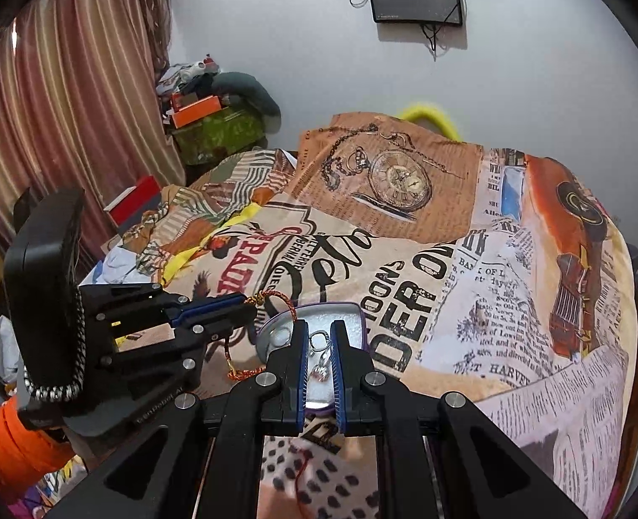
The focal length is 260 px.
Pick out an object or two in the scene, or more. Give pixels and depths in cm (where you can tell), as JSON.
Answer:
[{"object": "tray", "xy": [352, 319], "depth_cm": 22.5}, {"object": "silver earring", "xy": [323, 364]}, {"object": "bracelet", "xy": [290, 305]}]

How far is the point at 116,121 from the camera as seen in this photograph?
1.10m

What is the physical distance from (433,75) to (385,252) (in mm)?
1089

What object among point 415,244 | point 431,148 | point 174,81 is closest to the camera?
point 415,244

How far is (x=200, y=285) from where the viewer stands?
1.005 feet

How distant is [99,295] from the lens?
0.430 ft

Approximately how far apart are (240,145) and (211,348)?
4.925 ft

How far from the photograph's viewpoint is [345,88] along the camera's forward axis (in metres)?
1.16

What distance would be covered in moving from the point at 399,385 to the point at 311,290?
0.680 ft

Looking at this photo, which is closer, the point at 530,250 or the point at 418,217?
the point at 530,250

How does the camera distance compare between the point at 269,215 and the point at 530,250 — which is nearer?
the point at 530,250

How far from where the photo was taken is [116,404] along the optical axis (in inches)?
3.08

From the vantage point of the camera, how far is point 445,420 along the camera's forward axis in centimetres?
5.8

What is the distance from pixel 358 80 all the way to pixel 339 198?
103.7cm

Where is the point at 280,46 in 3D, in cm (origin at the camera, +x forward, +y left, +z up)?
(110.4, 21.0, 122.2)

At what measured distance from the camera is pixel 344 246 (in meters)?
0.36

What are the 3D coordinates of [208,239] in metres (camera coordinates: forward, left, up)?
(0.361, 0.163, 0.030)

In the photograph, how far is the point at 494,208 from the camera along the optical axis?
435 millimetres
